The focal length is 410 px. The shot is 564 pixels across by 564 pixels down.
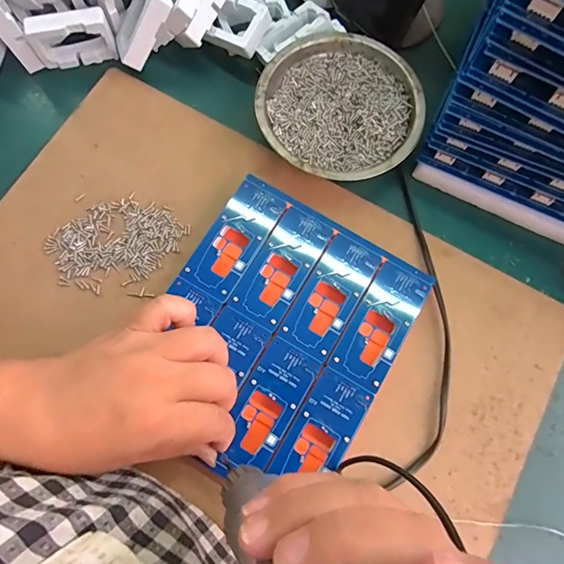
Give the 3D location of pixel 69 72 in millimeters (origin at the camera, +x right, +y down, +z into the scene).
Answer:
(-185, -182, 358)

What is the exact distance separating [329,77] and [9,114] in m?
0.269

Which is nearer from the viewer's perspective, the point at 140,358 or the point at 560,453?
the point at 140,358

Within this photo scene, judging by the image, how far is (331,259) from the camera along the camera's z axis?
303 millimetres

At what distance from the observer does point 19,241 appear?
31.6 centimetres

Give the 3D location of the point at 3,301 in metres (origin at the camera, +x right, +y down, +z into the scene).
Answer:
(-0.209, 0.015, 0.309)

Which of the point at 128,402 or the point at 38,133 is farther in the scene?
the point at 38,133

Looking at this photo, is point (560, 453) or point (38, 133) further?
point (38, 133)

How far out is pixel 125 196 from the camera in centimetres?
32.7

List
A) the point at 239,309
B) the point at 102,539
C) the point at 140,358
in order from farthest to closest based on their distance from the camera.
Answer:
the point at 239,309, the point at 140,358, the point at 102,539

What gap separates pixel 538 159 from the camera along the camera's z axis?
0.960ft

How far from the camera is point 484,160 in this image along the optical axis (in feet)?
1.026

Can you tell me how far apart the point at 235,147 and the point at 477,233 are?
20.9cm

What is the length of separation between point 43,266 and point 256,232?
164 millimetres

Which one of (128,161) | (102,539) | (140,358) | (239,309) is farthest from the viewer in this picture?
(128,161)

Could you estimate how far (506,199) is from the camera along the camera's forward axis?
0.333m

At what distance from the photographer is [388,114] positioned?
31.9 cm

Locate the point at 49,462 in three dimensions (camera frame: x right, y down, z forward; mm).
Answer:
(-119, 93, 211)

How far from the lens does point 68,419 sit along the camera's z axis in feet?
0.685

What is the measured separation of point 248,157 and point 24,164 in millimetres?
182

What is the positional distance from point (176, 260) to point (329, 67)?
20.0cm

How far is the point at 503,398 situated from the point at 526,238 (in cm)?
13.1

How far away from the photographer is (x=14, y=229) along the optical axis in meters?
0.318
